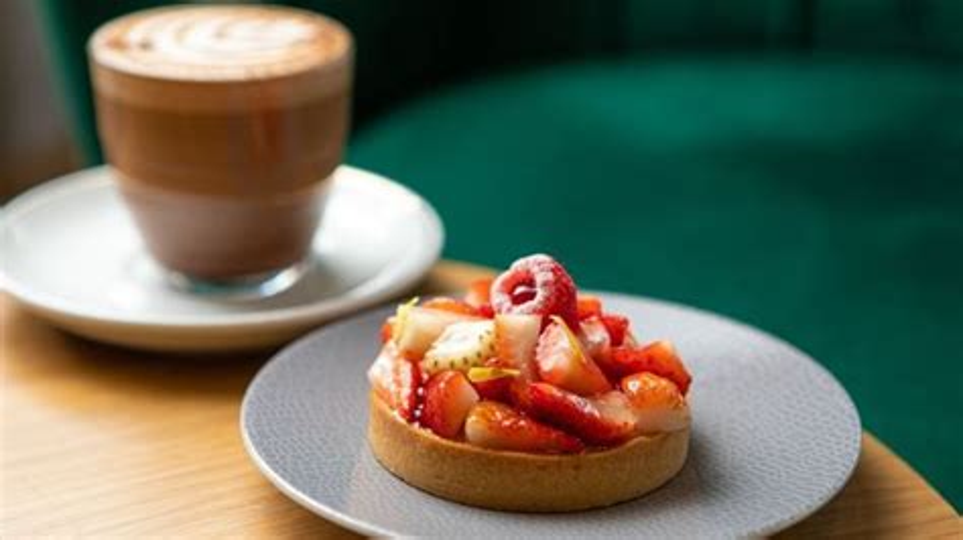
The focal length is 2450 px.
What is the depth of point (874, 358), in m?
0.808
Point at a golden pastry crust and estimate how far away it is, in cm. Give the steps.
Pixel: (523, 469)
Edges: (376, 457), (669, 478)
Apparent size = √((669 - 376)² + (478 - 457)²) = 294 px
True size ≈ 7.7 cm
Distance = focal length · true size / apparent size = 2450 · 7.7 / 294 = 64.2 cm
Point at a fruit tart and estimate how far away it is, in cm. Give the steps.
Pixel: (527, 396)
Edges: (368, 376), (685, 417)
Apparent size = √((685 - 368)² + (417 - 376)²) = 320 px
True size ≈ 8.4 cm
Distance = focal length · true size / apparent size = 2450 · 8.4 / 320 = 64.3 cm
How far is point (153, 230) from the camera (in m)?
0.804
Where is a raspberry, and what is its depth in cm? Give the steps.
Pixel: (537, 289)
Edges: (492, 283), (573, 297)
Apparent size = √((573 - 492)² + (297 - 283)²) = 82 px
True size ≈ 2.2 cm
Distance = focal length · true size / apparent size = 2450 · 2.2 / 82 = 65.7 cm
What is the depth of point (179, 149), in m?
0.779
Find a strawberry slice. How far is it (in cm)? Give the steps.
Pixel: (515, 431)
Edges: (466, 421), (584, 447)
Apparent size = √((584 - 466)² + (447 - 421)²) = 121 px
True size ≈ 3.1 cm
Distance = focal length · true size / apparent size = 2450 · 3.1 / 121 = 62.8 cm
